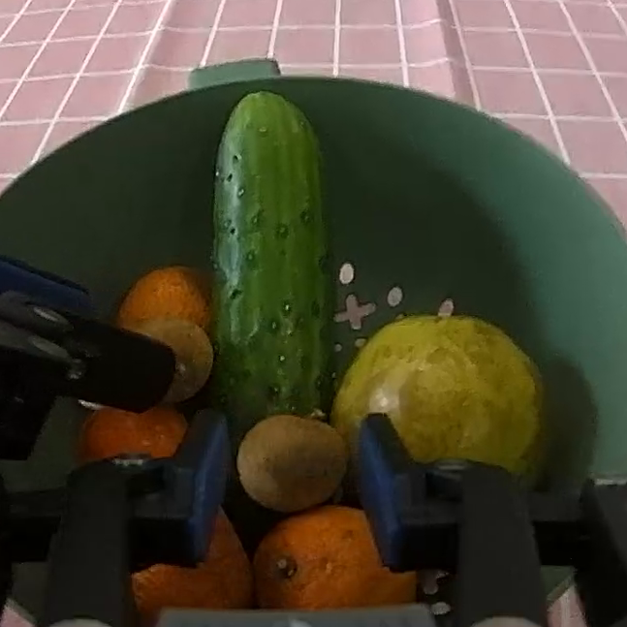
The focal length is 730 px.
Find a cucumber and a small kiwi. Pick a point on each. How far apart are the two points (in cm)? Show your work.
Cucumber: pixel (270, 222), depth ≈ 21.2 cm
Small kiwi: pixel (293, 462), depth ≈ 16.9 cm
Offset across the image ≈ 5.9 cm
Depth offset = 21.2 − 16.9 = 4.3 cm
Total distance = √(offset across the image² + depth offset²) = √(5.9² + 4.3²) = 7.3 cm
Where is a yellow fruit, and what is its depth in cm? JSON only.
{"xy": [459, 392], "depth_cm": 17.4}
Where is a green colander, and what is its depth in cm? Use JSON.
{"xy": [449, 213], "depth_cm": 24.2}
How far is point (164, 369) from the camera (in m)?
0.172
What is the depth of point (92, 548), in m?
0.071
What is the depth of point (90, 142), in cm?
22.8
